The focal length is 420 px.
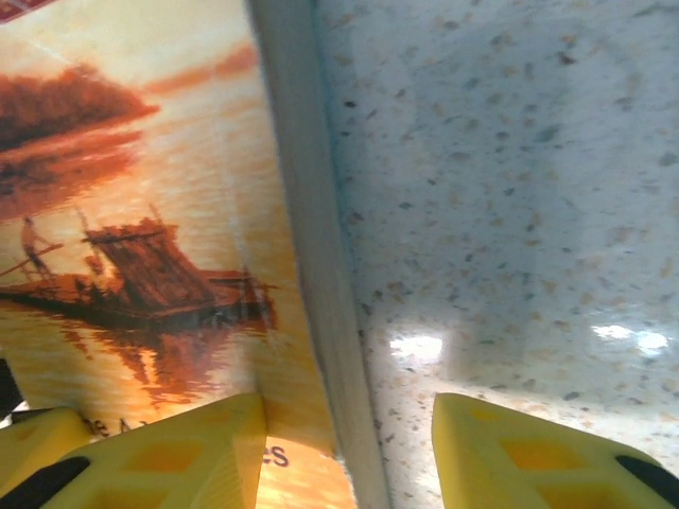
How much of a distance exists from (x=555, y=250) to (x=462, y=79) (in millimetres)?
39

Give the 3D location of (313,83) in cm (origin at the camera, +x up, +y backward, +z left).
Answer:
(3.4, -8.1, 0.5)

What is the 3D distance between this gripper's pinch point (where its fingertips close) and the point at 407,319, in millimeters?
26

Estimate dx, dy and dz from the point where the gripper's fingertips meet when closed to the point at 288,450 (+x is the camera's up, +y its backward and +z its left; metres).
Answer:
(-0.009, -0.001, 0.013)

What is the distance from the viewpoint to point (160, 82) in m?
0.070

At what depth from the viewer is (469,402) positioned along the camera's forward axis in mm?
83

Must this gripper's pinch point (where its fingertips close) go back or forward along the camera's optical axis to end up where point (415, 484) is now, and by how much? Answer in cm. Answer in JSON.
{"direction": "forward", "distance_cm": 2.3}

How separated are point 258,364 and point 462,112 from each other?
0.213 feet

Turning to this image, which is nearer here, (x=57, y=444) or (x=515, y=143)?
(x=515, y=143)

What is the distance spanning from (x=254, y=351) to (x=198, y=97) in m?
0.049

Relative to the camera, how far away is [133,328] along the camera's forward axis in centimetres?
9.6

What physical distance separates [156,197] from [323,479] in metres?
0.071

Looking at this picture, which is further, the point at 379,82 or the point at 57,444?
the point at 57,444

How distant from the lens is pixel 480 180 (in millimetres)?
84

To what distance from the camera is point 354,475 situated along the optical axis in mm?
94

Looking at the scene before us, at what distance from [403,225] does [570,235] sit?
0.033 meters

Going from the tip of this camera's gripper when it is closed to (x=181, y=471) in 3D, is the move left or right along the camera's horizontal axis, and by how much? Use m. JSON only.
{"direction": "left", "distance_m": 0.025}

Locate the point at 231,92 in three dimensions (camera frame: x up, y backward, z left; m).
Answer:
(0.027, -0.066, 0.018)

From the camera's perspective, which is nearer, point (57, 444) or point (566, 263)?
point (566, 263)

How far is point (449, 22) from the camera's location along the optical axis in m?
0.076

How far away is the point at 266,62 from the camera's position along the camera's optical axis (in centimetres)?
6.4

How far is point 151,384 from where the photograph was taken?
0.101 metres

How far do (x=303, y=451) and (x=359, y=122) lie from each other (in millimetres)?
73

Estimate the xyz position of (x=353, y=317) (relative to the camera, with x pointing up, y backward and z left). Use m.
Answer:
(-0.014, -0.100, -0.003)

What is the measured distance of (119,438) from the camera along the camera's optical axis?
70 mm
